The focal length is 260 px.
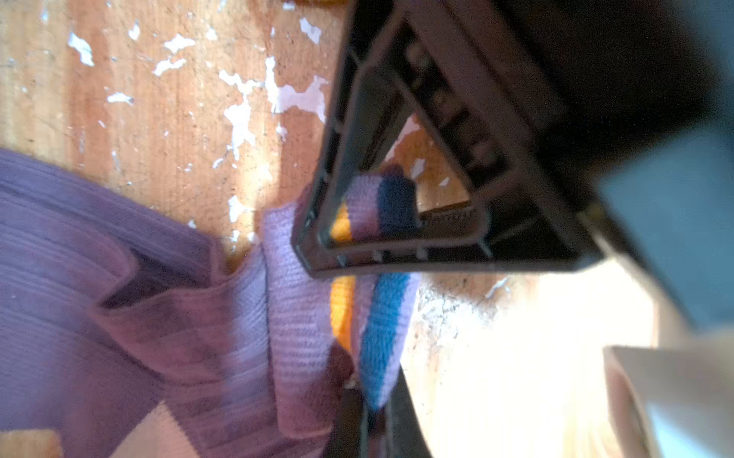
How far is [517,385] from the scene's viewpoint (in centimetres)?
12.7

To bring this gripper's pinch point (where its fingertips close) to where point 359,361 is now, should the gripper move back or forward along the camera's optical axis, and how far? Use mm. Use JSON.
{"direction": "back", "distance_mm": 22}

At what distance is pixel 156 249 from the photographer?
9.7cm

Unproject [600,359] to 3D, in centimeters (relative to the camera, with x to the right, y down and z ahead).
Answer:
(11.6, 6.6, 13.1)

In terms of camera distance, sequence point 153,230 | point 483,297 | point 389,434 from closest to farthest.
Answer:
point 389,434 < point 153,230 < point 483,297

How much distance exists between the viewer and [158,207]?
0.105m

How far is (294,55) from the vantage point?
0.105m

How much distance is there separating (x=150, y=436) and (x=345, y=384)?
0.088 metres

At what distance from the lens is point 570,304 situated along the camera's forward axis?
12.6cm

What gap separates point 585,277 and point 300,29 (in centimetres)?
16.8

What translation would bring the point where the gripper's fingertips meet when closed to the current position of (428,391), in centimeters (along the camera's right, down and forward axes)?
(2.8, 2.5, 2.9)

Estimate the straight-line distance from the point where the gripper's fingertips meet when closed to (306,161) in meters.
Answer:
0.081

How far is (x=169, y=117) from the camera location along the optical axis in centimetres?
10.3

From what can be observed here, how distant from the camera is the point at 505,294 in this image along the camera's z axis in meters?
0.123

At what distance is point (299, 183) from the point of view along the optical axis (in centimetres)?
11.0

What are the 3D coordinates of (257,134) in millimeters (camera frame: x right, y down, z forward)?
(-48, -33, 107)

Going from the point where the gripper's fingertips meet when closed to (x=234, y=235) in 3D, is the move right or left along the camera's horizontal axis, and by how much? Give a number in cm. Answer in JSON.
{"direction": "left", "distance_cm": 5.7}

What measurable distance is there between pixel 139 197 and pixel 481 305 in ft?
0.507

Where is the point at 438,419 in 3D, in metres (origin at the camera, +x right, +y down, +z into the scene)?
(0.032, 0.090, 0.125)

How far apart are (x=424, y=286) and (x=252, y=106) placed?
0.339 ft

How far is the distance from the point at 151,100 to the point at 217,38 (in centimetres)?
3.5

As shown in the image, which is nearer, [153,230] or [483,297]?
[153,230]

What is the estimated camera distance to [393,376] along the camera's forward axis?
7.0 centimetres

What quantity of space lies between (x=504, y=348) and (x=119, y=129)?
0.190 m

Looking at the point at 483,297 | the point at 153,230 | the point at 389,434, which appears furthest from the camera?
the point at 483,297

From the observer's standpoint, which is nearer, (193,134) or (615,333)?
(193,134)
